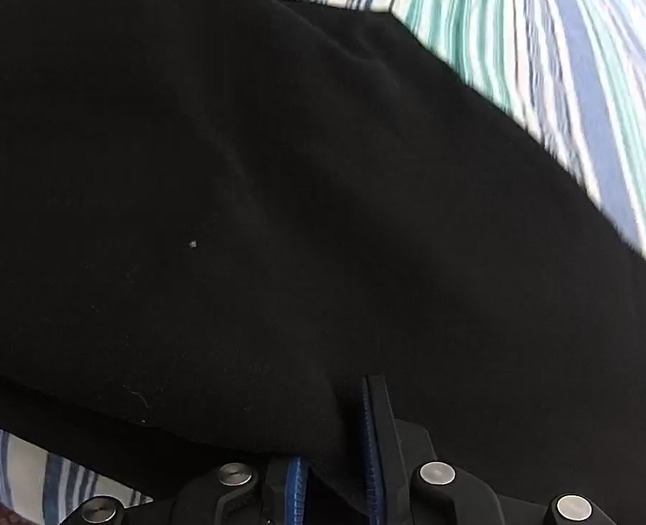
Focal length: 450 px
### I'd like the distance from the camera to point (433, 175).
16.9 cm

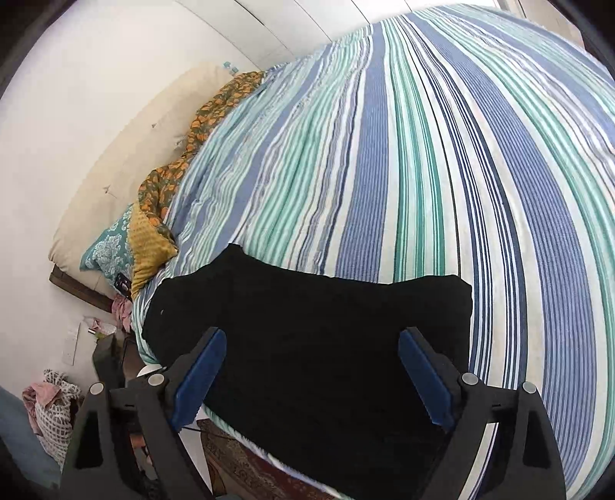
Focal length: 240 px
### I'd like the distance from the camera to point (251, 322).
25.3 cm

